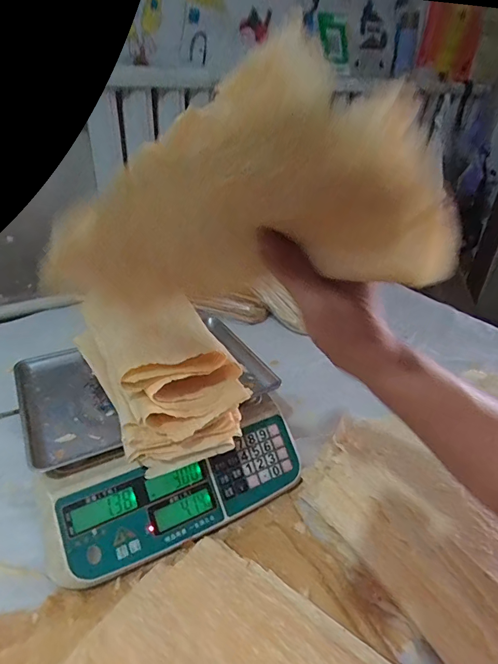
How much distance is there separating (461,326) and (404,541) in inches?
26.67

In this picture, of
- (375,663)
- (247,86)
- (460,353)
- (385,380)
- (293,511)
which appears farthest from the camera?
(460,353)

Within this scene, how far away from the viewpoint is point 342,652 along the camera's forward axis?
0.364 meters

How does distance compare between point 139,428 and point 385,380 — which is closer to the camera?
point 385,380

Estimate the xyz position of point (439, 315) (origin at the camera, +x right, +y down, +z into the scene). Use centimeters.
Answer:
(45.9, -3.9, 96.8)

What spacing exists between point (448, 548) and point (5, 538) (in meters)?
0.497

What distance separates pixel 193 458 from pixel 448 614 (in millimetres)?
288

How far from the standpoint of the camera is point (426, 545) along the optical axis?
15.85 inches

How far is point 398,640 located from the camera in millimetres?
410

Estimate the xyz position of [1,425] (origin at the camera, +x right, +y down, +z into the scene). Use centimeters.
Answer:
(-38.0, 14.3, 61.5)

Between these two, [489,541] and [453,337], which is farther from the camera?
[453,337]

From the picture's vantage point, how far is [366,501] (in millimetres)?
452

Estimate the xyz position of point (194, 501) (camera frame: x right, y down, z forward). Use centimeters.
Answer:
(-6.7, 20.9, 49.6)

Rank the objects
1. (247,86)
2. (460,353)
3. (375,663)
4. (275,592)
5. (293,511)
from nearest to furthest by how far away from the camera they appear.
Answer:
(247,86), (375,663), (275,592), (293,511), (460,353)

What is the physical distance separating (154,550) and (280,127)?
0.464m

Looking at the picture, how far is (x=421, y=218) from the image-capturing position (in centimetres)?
17.4

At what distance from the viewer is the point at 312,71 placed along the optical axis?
5.33 inches

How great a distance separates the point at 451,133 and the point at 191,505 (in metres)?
1.531

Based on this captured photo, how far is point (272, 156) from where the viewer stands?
17.1 centimetres

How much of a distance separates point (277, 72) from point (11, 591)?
1.795 ft

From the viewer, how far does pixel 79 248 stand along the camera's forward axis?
28.9cm

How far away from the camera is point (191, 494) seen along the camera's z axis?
49.6 cm

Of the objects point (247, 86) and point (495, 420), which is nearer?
point (247, 86)
